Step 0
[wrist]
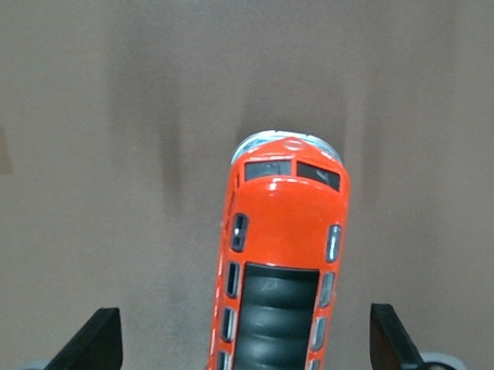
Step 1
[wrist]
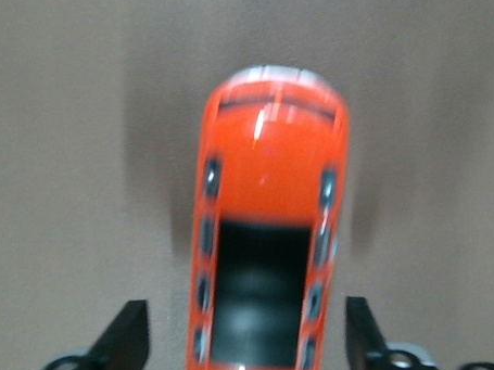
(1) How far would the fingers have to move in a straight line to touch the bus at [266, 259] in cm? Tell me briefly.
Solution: approx 3.8 centimetres
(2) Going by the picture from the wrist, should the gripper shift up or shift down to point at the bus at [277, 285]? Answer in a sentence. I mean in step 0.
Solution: Head up to aim at the bus at [277, 285].
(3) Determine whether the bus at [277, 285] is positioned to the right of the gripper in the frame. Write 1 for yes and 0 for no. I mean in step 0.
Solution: 1
